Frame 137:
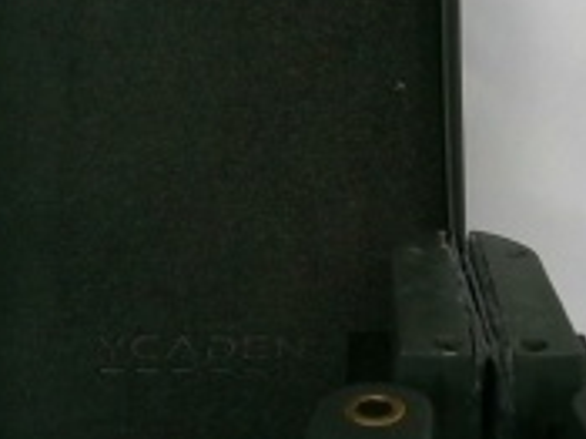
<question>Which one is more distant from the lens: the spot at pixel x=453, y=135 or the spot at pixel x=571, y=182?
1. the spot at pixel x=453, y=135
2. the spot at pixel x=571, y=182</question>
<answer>2</answer>
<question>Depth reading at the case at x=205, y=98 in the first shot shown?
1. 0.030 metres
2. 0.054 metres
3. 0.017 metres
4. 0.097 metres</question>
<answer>4</answer>
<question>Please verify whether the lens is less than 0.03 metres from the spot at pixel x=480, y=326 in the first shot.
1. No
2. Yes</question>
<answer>1</answer>
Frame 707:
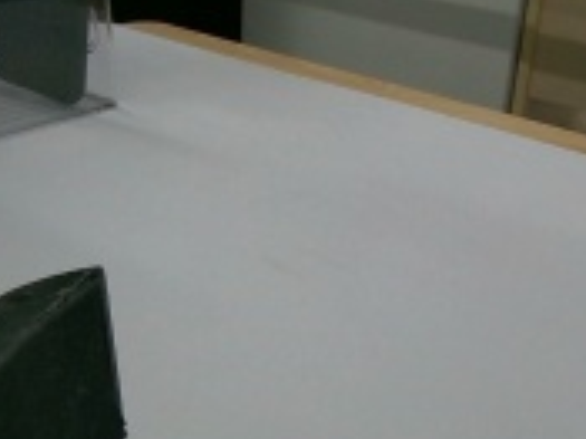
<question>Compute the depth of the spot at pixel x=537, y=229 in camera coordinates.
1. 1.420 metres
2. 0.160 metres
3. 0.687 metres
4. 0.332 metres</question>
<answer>4</answer>
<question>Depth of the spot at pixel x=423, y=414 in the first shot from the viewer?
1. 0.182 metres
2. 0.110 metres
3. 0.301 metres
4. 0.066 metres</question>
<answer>4</answer>
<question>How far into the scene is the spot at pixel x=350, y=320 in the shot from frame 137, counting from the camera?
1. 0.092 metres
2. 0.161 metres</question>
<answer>1</answer>
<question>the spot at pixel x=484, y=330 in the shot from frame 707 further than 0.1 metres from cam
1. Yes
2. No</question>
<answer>1</answer>
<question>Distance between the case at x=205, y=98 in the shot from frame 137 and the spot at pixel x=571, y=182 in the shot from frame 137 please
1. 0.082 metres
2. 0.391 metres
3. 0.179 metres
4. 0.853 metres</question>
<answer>1</answer>
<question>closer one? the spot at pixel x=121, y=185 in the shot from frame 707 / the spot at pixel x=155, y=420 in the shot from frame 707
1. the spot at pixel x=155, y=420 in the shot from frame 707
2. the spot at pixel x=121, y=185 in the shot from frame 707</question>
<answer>1</answer>
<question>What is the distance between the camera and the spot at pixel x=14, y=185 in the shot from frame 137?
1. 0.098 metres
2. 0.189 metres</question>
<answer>1</answer>
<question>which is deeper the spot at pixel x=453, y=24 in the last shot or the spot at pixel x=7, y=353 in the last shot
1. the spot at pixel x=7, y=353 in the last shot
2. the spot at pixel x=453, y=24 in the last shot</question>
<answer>2</answer>
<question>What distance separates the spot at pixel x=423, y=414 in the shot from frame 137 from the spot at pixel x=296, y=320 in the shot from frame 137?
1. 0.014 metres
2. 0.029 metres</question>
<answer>2</answer>
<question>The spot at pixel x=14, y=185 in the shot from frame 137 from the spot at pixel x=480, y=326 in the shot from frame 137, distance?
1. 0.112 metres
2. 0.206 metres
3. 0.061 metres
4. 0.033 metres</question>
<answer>3</answer>
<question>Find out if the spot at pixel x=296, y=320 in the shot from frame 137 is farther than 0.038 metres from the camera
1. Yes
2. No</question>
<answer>1</answer>
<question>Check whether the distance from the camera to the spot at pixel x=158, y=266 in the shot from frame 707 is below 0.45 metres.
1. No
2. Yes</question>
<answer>2</answer>
